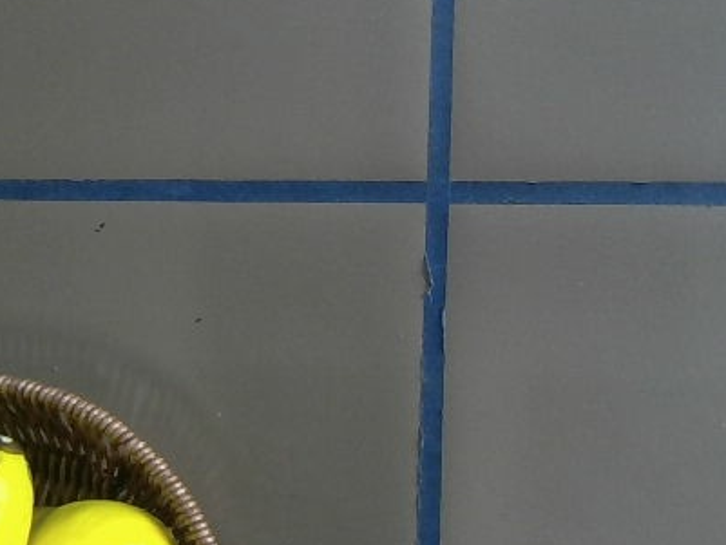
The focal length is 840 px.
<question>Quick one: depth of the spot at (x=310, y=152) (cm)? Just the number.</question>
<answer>38.8</answer>
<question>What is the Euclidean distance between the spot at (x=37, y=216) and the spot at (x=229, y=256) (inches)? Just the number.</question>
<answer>3.8</answer>
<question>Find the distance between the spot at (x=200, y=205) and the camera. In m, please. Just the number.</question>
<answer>0.396</answer>
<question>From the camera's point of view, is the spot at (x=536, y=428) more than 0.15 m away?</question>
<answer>yes</answer>
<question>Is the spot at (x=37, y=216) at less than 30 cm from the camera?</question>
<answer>no</answer>
